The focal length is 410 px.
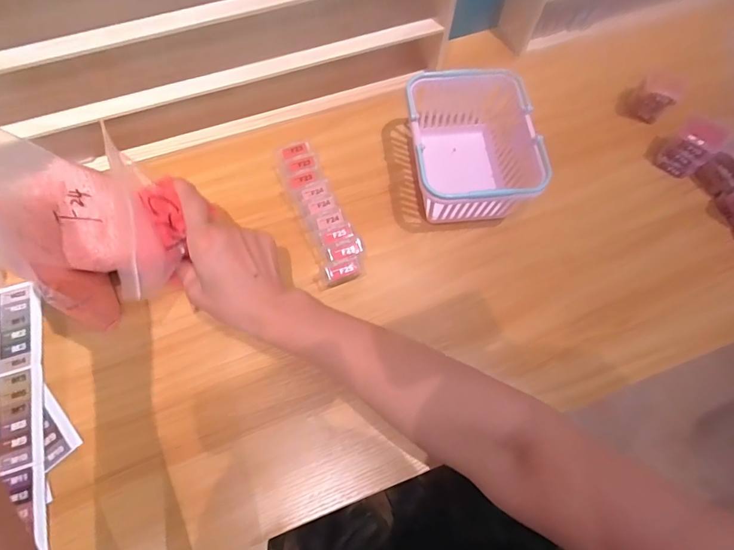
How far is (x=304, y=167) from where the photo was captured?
0.45 meters

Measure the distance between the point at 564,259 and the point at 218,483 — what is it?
0.56 m

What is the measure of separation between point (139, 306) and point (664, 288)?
0.66 meters

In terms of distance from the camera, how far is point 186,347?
1.377 ft

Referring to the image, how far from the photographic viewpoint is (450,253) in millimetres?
458

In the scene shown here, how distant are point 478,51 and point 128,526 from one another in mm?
716

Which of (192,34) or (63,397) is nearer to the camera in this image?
(63,397)

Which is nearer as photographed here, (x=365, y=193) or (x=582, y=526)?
(x=582, y=526)

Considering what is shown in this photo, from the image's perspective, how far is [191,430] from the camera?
0.39 metres

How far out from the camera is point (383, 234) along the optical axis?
1.549ft

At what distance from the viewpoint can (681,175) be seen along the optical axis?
0.50m

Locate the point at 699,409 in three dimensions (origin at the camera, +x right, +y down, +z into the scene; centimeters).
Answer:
(88.1, 35.6, 108.7)

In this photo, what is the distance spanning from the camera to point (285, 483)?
1.243 ft

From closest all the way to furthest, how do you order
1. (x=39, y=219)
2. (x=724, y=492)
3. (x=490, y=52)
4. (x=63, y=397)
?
(x=39, y=219) → (x=63, y=397) → (x=490, y=52) → (x=724, y=492)

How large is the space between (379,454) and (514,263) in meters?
0.25

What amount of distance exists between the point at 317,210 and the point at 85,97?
30.5 centimetres

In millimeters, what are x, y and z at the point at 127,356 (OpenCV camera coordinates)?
(-244, 83, 416)

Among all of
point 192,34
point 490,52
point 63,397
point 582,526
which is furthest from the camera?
point 490,52

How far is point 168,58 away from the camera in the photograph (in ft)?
1.64

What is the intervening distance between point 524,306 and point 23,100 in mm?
577

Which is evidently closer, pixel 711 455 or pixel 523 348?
pixel 523 348

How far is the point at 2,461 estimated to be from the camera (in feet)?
1.21

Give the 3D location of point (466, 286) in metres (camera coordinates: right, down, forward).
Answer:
(0.109, 0.013, 0.449)
